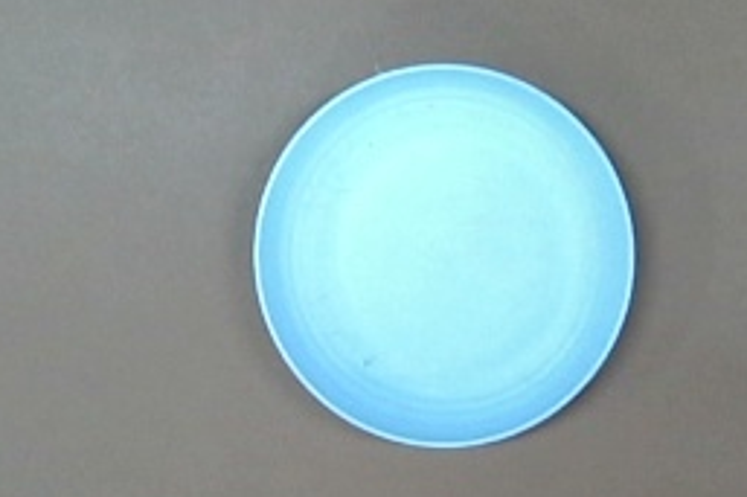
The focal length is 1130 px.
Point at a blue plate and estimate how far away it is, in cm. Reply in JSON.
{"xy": [446, 251], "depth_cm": 60.5}
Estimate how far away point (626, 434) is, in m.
0.62
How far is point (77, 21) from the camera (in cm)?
59.9
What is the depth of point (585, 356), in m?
0.60
